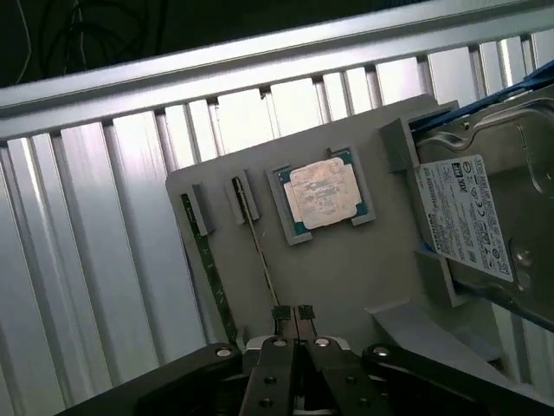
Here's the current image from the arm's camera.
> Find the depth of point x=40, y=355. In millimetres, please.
The camera is 259mm from point x=40, y=355.
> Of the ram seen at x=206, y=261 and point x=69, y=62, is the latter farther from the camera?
yes
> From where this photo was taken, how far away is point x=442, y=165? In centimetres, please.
Close to 18.6cm.
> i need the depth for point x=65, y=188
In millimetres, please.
254mm, roughly.
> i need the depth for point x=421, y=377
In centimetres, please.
Its depth is about 8.8cm.
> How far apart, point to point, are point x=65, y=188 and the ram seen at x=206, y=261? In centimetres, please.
My estimate is 12.4cm.
